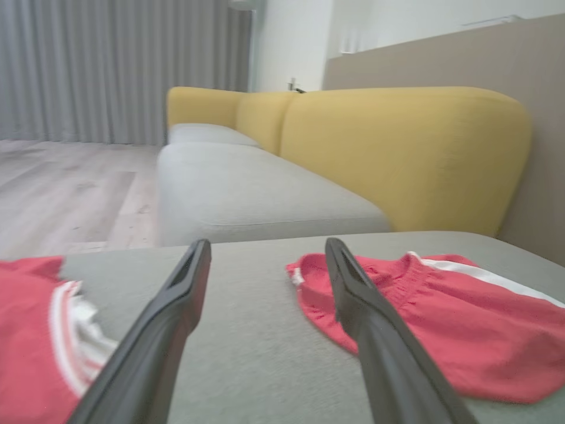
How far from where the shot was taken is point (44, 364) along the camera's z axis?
16.7cm

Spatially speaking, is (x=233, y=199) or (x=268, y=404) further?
(x=233, y=199)

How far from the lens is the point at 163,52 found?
3109 mm

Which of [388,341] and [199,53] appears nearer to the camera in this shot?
[388,341]

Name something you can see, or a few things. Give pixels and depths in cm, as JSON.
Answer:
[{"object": "shorts", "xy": [448, 329], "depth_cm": 25.2}]

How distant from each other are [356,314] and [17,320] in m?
0.25

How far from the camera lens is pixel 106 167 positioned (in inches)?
86.23

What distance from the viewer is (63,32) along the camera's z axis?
107.43 inches

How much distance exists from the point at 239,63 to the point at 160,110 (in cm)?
107.6

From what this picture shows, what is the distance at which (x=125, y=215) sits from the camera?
137.7cm

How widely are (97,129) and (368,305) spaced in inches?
149.66

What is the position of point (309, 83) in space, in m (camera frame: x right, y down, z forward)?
(0.185, -0.882, 2.021)

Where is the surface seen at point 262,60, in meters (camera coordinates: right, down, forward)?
(-0.206, -1.566, 3.017)

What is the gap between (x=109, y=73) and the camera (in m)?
2.98

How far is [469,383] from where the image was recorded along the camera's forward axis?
0.705 feet

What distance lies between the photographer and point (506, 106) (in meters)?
0.72

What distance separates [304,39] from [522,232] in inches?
73.85

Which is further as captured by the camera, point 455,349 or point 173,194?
point 173,194
